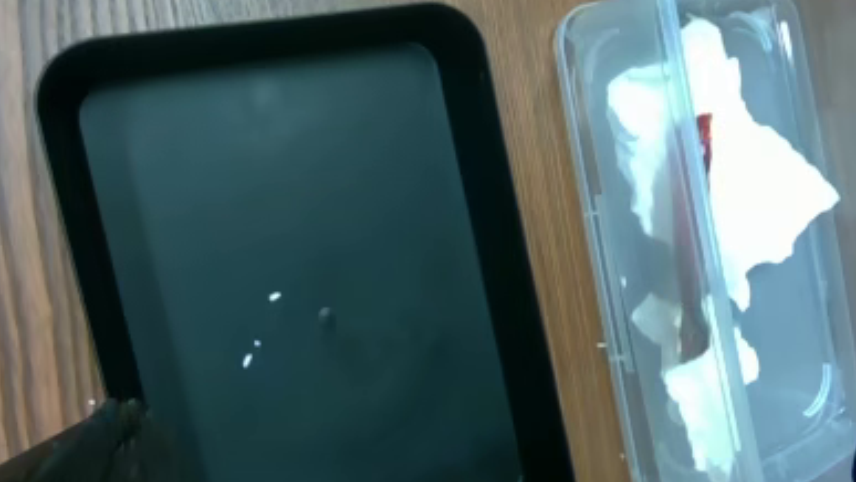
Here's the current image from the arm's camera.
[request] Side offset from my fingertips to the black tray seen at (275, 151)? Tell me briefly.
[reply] 11.3 cm left, approximately.
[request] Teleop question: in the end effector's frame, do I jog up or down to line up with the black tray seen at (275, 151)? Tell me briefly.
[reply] You'd move down.
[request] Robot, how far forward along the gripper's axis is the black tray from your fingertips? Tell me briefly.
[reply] The black tray: 24.0 cm.
